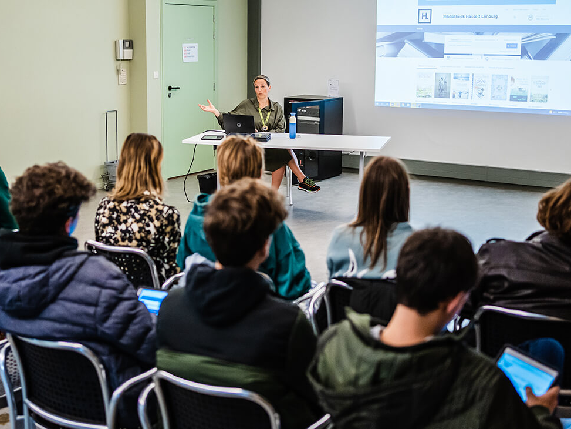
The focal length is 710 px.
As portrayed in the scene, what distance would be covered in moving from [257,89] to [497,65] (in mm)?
2767

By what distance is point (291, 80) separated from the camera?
9.23 metres

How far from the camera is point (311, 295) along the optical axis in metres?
2.81

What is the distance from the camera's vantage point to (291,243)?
2.80 m

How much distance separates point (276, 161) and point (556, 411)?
188 inches

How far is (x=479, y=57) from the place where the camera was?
7.87 meters

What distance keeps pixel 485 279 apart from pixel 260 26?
24.2 feet

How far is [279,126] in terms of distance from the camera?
7.15 meters

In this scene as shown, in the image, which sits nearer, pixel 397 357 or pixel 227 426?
pixel 397 357

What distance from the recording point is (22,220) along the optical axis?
211 centimetres

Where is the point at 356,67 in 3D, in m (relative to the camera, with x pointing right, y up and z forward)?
(0.87, 1.80, 8.73)

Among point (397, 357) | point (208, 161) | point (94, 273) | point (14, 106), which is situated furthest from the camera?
point (208, 161)

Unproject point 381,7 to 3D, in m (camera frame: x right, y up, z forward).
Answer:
(1.14, 2.44, 8.41)

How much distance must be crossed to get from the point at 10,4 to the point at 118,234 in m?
4.35

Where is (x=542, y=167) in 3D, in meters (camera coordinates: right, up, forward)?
(2.86, 0.52, 7.87)

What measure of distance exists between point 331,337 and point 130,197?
6.10 ft

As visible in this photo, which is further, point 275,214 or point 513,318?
point 513,318

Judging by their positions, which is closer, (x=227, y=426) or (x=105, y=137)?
(x=227, y=426)

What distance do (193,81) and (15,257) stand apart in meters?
6.66

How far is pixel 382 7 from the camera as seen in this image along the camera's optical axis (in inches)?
331

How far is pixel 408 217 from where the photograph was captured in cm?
267

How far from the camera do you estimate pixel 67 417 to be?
217 cm

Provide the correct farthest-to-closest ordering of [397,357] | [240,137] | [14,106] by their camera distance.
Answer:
[14,106]
[240,137]
[397,357]
